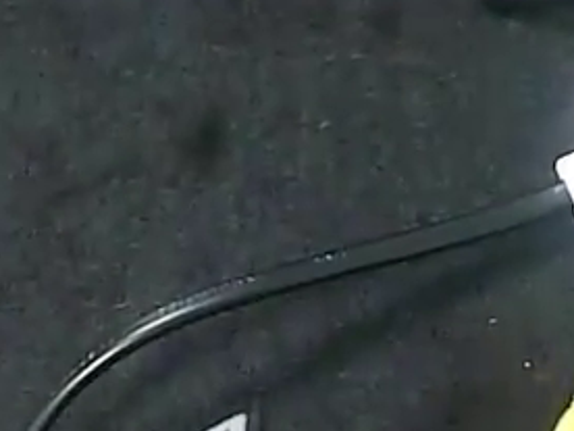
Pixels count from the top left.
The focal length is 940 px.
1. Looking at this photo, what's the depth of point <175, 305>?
7in
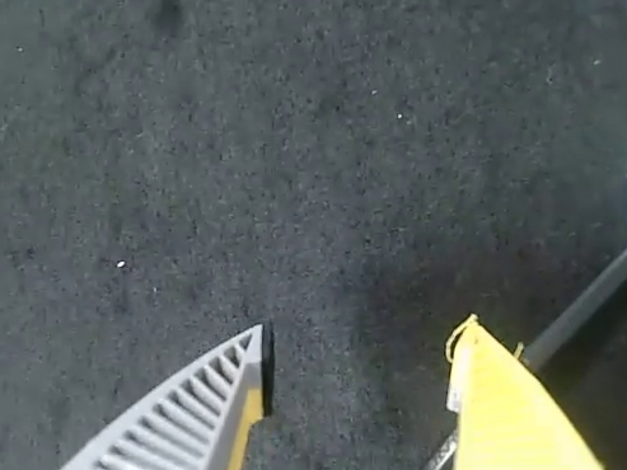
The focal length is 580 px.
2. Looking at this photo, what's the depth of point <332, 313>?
6in
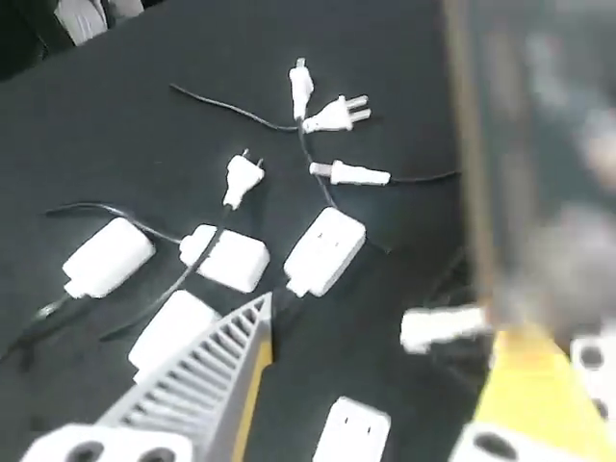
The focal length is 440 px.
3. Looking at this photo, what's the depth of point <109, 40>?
16in
